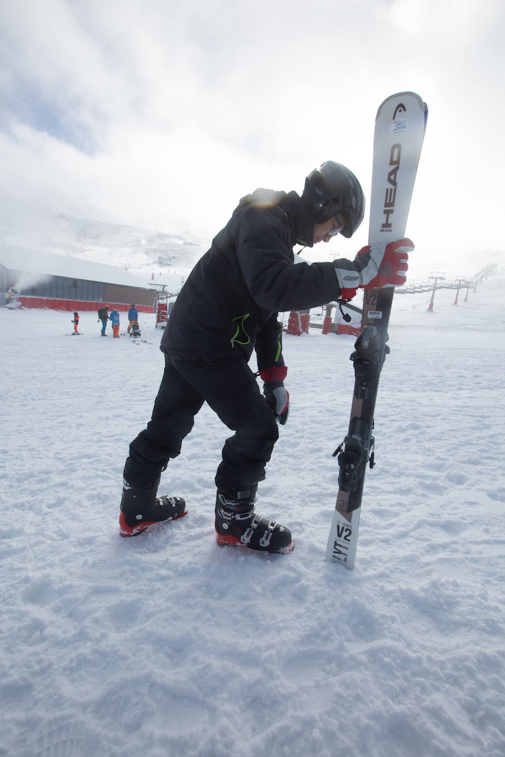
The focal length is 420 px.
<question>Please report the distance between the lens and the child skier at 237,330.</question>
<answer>~136.4 centimetres.</answer>
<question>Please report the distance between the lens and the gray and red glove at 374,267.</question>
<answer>~124.1 centimetres.</answer>
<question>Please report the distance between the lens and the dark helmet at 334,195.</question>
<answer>~137.5 centimetres.</answer>
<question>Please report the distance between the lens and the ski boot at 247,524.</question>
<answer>~148.3 centimetres.</answer>
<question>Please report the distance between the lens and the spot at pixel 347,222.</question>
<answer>~146.0 centimetres.</answer>
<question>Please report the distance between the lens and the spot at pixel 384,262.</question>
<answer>~127.7 centimetres.</answer>
